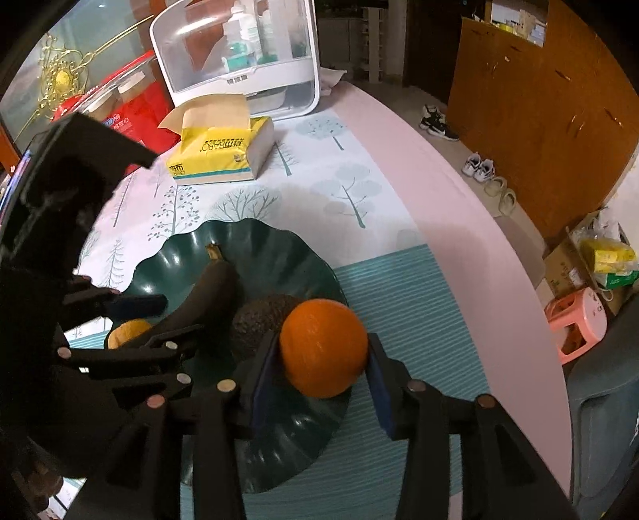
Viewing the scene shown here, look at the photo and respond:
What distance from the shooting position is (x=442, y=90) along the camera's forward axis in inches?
69.37

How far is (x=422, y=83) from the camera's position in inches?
77.67

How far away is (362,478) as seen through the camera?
133 millimetres

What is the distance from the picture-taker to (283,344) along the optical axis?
105 mm

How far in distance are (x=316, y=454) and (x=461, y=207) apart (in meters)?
0.28

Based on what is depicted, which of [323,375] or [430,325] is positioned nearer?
[323,375]

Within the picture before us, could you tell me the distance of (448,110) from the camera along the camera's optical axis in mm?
1442

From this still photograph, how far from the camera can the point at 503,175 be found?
1208 millimetres

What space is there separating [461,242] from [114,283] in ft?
1.36

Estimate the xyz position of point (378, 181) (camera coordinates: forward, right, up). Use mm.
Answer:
(268, 68, 110)

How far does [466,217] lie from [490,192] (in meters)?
1.42

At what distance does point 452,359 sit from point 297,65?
0.42 metres

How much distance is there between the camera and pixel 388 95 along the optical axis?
196.5cm

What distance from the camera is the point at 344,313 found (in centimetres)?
10.6

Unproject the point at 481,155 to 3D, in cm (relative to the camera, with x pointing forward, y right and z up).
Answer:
(133.0, 117.1, 86.9)

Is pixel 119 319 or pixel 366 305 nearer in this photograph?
pixel 119 319

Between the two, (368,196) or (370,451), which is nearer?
(370,451)
